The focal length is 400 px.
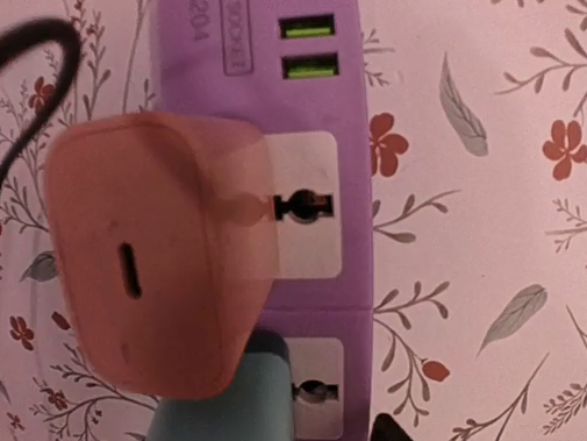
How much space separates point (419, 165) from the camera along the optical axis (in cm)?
11.4

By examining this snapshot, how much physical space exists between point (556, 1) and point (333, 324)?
0.405 ft

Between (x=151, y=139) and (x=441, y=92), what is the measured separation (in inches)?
3.49

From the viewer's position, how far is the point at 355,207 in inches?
3.45

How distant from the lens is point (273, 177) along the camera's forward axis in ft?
0.285

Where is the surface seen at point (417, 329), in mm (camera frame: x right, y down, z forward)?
(41, 36, 123)

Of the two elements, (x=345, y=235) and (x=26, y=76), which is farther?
(x=26, y=76)

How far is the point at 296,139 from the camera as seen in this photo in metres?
0.085

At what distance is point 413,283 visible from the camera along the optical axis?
121 mm

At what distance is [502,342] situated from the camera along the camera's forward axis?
120 millimetres

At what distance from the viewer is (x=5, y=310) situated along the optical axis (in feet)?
0.479

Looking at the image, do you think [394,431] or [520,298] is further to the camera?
[520,298]

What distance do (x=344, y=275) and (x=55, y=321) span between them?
0.415 feet

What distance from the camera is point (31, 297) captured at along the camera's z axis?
14.2cm

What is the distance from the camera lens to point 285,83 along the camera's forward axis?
0.083 m

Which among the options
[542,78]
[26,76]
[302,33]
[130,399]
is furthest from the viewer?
[130,399]

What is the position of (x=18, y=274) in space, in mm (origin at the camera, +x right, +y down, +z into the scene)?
(-118, 22, 141)

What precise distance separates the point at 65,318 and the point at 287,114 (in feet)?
0.410

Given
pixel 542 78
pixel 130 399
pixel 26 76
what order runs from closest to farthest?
pixel 542 78 → pixel 26 76 → pixel 130 399

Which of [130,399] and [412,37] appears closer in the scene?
[412,37]

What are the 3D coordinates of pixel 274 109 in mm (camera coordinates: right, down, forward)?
(-4, -24, 85)

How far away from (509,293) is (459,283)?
0.019m
